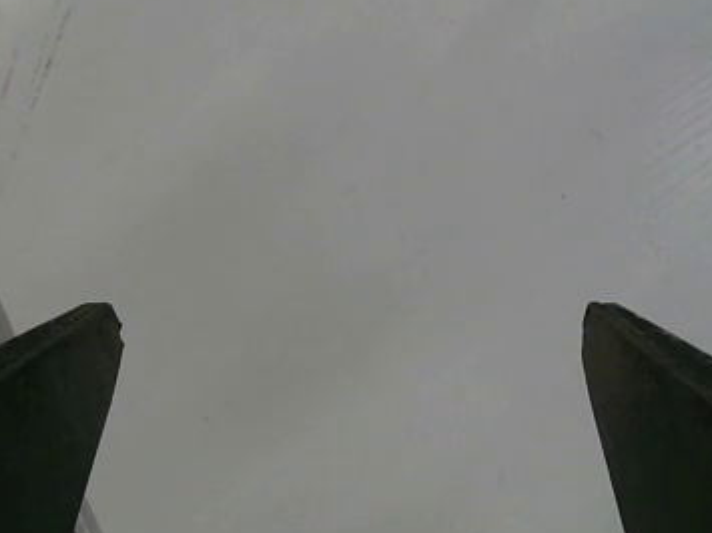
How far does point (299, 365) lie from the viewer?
432mm

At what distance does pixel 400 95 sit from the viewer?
0.42 m

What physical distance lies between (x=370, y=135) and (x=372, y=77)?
0.107ft

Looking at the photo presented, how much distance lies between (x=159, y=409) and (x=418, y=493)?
0.17 meters

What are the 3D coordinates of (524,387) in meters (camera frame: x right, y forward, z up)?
(0.081, 0.379, -0.058)

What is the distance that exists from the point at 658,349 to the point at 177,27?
435 millimetres

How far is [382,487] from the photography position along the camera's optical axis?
40.6cm

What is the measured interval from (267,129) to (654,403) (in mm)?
367

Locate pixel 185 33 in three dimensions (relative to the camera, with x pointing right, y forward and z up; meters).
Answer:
(-0.106, 0.483, 0.145)

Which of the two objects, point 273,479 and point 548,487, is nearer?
point 548,487

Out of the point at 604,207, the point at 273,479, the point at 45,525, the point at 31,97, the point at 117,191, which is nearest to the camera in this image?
the point at 45,525

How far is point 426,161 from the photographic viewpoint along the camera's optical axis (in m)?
0.41

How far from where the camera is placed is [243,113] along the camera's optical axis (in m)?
0.46

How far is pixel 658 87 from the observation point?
1.187 feet

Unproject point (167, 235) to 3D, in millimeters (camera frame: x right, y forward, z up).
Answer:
(-114, 477, 19)

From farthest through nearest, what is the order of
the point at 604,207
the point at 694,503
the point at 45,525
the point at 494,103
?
the point at 494,103
the point at 604,207
the point at 45,525
the point at 694,503

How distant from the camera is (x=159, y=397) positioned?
47.1cm

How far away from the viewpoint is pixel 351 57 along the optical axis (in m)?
0.43

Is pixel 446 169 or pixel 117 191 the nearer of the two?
pixel 446 169

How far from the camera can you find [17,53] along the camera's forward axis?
54.5cm

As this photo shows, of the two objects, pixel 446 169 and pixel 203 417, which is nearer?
pixel 446 169

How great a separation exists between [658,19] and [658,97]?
0.04m

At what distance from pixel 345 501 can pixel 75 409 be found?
0.30m
